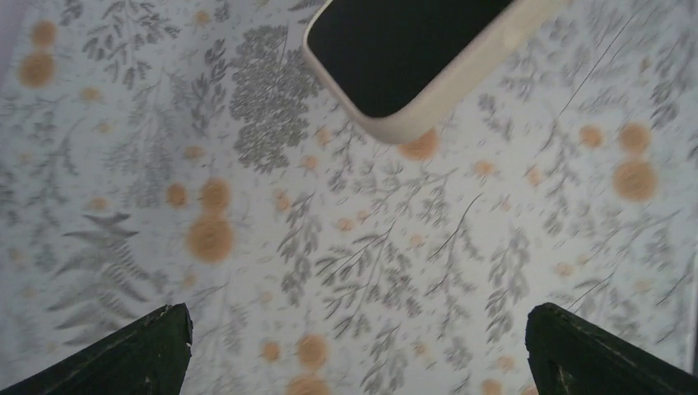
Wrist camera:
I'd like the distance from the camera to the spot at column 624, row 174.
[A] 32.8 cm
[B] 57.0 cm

[A] 32.8 cm

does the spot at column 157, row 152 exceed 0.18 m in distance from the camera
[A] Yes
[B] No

[A] Yes

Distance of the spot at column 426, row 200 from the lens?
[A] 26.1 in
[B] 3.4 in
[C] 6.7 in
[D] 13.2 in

[D] 13.2 in

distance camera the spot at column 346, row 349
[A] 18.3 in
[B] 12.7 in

[B] 12.7 in

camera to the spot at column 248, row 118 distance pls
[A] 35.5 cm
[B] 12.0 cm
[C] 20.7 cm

[A] 35.5 cm

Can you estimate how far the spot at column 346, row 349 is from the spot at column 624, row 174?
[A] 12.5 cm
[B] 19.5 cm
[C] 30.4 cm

[C] 30.4 cm

